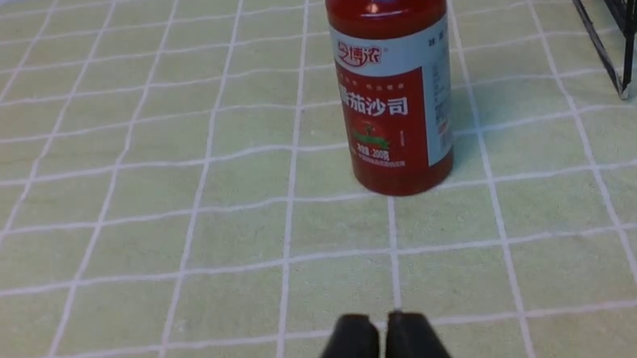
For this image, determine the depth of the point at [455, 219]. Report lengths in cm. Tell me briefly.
Around 32.9 centimetres.
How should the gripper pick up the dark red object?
Close the fingers gently around its sides and keep it upright as you lift.
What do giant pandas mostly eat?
Giant pandas mostly eat bamboo.
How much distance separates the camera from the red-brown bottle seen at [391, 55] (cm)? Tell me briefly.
Looks like 29.6 centimetres.
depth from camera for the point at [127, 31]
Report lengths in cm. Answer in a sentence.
The point at [127, 31] sits about 52.2 centimetres away.
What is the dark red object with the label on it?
A bottle of tomato sauce
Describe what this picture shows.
A labelled bottle of red sauce stands on a pale green surface with a grid of white lines, with part of a black object at the top right and dark gripper tips at the bottom.
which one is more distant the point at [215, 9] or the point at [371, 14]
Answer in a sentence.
The point at [215, 9] sits farther back.
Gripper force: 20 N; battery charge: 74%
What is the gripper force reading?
The gripper force is 20 N.
